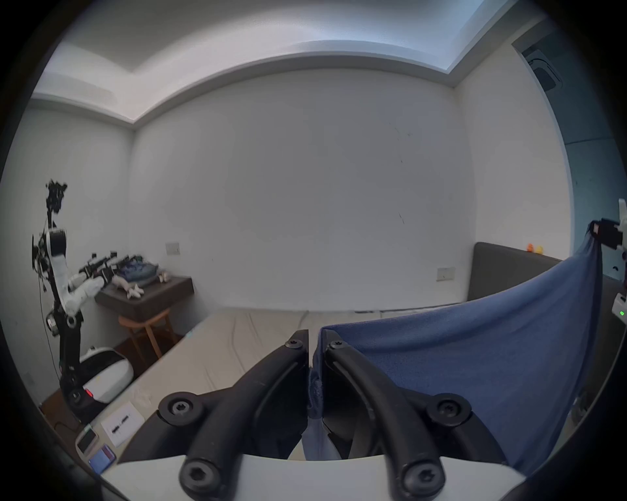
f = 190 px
The z-distance from the camera to the spot at pixel (237, 178) is 46.1 inches.
The spot at pixel (189, 184) lies at roughly 47.3 inches from the camera.
In this image, the depth of the spot at pixel (317, 231) is roughly 47.0 inches.
The distance between the camera and the spot at pixel (174, 140) comes out to 45.0 inches.
